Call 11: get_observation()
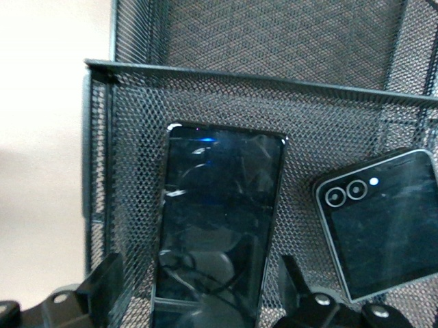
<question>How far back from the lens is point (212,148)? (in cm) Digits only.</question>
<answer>15.6</answer>
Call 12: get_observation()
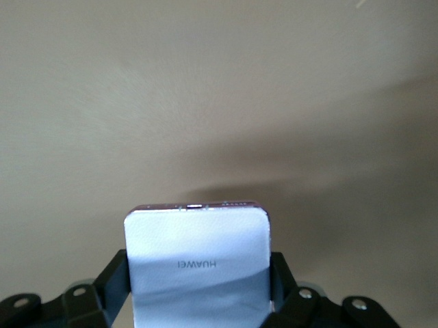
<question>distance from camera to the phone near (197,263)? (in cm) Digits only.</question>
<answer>13.3</answer>
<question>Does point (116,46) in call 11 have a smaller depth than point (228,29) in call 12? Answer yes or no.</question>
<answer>Yes.</answer>
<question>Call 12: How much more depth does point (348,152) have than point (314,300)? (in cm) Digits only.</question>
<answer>11.1</answer>
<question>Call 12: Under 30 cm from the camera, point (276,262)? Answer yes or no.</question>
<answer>Yes.</answer>
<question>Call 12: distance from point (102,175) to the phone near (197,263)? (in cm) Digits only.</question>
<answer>12.6</answer>
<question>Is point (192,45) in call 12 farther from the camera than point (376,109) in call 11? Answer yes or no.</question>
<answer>Yes.</answer>
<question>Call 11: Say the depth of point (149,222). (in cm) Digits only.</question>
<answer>17.2</answer>
